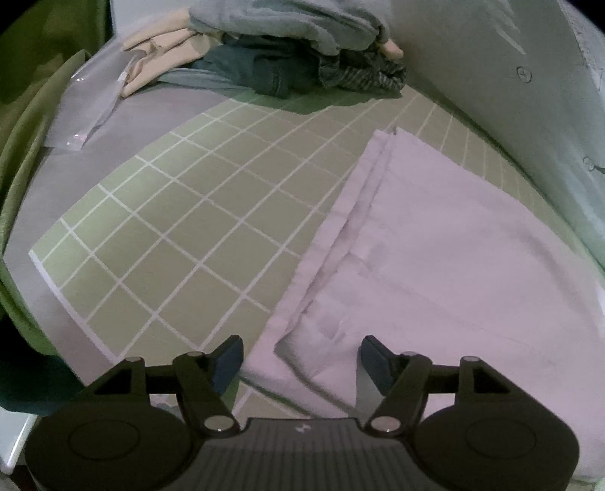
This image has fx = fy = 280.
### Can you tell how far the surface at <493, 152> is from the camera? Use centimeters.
39.0 centimeters from the camera.

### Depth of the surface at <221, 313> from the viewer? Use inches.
It's about 6.5 inches away.

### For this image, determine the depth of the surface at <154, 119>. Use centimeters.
Looks like 24.5 centimeters.

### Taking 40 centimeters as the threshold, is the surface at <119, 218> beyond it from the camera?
no

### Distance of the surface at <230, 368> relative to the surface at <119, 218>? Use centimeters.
15.2 centimeters or so.

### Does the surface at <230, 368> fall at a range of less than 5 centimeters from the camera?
no

